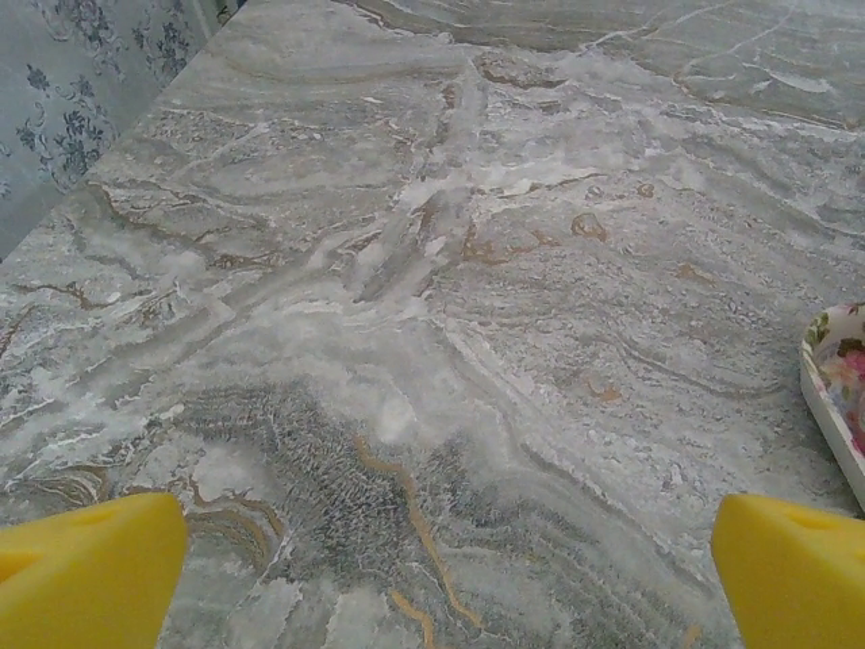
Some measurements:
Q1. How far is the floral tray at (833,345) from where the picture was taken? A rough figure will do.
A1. 16 centimeters.

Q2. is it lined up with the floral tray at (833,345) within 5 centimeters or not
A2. Nope.

